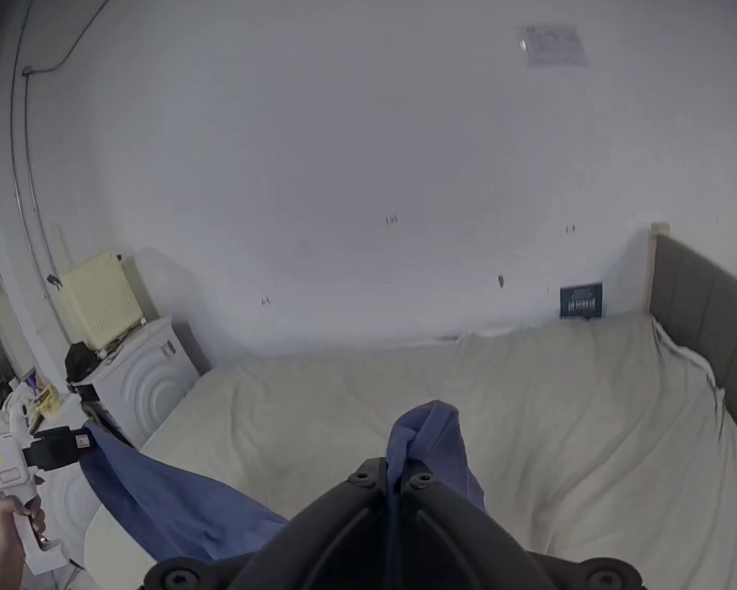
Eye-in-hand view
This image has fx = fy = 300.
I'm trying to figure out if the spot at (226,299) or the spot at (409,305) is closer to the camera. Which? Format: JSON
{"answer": "spot at (409,305)"}
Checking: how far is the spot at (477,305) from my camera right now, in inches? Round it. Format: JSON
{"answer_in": 42}
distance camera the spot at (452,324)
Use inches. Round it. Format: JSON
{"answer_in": 44}
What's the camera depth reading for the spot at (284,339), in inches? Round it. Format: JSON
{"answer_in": 54}
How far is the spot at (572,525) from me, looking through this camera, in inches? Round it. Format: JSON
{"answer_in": 13}
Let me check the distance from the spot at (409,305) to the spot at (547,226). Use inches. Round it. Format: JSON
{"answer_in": 23}
